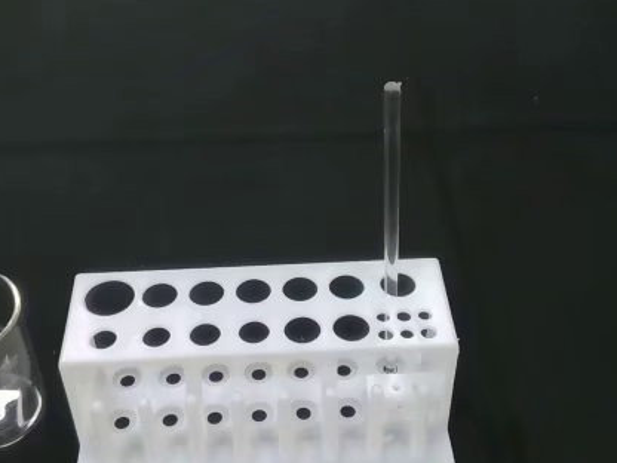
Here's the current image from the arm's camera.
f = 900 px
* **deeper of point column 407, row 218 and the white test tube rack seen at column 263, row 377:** Point column 407, row 218.
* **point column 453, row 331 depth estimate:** 52.9 cm.
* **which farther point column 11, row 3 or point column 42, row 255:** Point column 11, row 3.
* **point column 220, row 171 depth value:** 77.6 cm.
